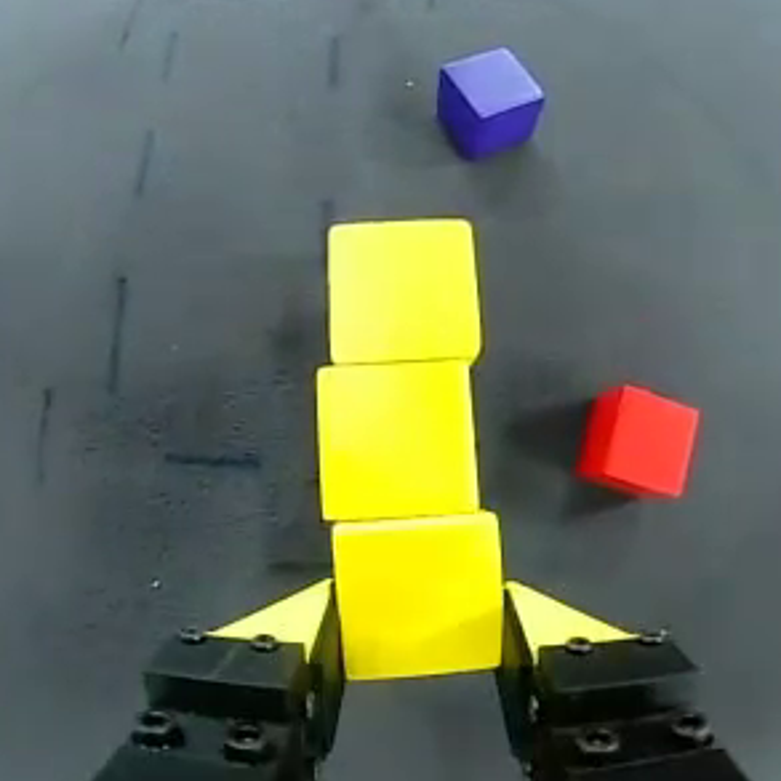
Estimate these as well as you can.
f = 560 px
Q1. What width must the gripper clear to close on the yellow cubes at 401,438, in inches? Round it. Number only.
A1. 1

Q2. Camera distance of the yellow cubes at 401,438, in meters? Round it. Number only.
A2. 0.10

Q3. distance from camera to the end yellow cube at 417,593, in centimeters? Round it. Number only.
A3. 10

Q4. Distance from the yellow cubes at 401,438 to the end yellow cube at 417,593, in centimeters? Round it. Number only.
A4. 3

